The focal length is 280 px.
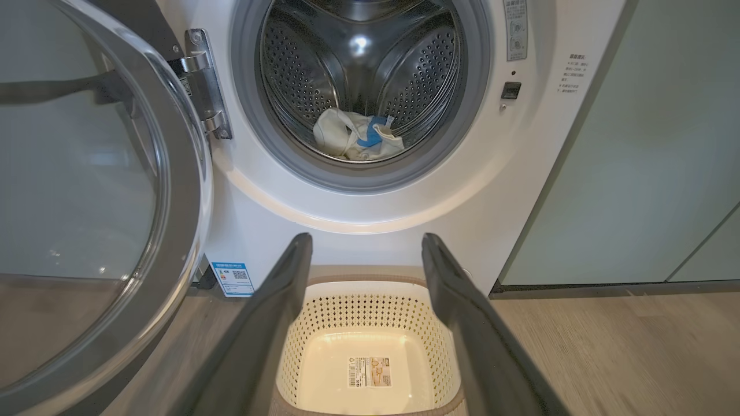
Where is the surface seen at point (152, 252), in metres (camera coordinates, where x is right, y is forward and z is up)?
(-0.232, 0.294, -0.055)

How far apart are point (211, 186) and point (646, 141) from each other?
59.7 centimetres

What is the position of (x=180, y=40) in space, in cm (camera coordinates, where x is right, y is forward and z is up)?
(-22.8, 33.0, 19.5)

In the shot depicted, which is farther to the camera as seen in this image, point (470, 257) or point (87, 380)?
point (470, 257)

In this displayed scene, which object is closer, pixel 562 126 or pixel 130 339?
pixel 130 339

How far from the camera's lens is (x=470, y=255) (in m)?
0.555

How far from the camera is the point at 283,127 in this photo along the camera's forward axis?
1.464 feet

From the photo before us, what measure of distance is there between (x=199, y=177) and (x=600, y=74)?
19.22 inches

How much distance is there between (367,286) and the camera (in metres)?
0.550

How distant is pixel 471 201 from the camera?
47.3cm

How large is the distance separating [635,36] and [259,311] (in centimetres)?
49.0

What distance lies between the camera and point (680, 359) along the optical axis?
564 mm

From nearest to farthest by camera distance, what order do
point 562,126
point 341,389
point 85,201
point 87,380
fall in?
point 87,380 < point 85,201 < point 562,126 < point 341,389

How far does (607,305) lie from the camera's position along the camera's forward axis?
26.74 inches

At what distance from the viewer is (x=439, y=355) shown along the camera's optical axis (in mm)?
496

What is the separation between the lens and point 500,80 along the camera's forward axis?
1.221ft

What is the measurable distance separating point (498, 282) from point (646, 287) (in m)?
0.456

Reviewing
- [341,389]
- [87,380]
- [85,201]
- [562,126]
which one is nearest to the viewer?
[87,380]

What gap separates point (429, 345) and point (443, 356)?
0.225 feet

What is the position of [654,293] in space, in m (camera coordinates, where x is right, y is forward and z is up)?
(0.749, 0.708, -0.243)

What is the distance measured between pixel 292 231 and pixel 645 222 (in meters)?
0.661

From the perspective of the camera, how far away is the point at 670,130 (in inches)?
15.77

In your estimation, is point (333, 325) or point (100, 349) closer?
point (100, 349)
